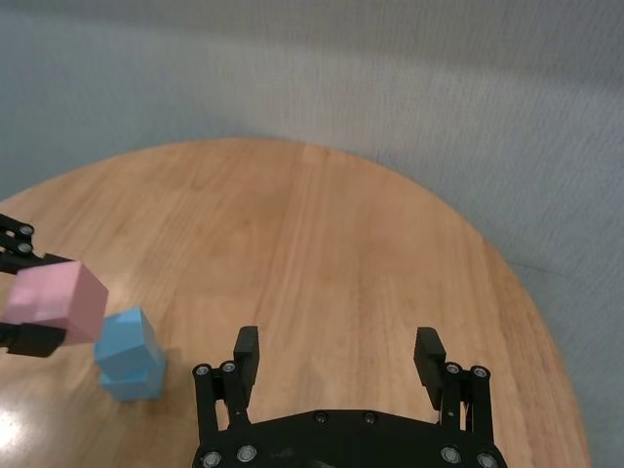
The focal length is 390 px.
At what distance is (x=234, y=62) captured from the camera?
0.453 meters

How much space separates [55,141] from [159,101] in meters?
0.315

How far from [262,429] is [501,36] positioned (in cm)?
36.3

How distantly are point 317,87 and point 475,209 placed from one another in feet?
0.766

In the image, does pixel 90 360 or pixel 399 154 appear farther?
pixel 399 154

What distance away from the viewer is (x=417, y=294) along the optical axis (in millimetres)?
322

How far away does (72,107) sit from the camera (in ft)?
2.044

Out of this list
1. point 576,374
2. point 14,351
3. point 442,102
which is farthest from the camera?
point 576,374

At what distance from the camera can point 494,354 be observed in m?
0.283

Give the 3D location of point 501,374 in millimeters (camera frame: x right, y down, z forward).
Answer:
(135, 99, 271)

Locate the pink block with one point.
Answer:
[55, 297]

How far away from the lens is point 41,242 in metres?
0.385

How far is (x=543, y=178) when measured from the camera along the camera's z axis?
1.309ft

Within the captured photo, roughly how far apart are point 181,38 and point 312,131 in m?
0.191

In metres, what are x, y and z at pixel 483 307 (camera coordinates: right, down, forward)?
(0.139, 0.058, 0.311)

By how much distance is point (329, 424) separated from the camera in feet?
0.352

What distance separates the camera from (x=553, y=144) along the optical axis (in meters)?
0.372

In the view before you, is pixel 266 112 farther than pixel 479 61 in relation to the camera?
Yes
